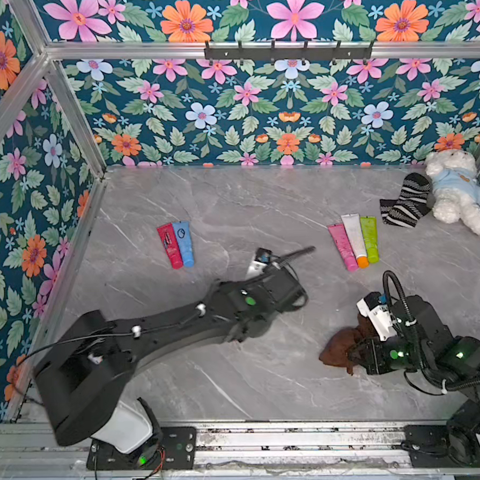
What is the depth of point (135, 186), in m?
1.181
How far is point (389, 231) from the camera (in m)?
1.076
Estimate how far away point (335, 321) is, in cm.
91.6
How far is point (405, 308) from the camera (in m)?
0.636
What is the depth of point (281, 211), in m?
1.116
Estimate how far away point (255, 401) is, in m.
0.811
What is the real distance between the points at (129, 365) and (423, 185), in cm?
97.2
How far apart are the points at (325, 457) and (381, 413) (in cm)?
14.3
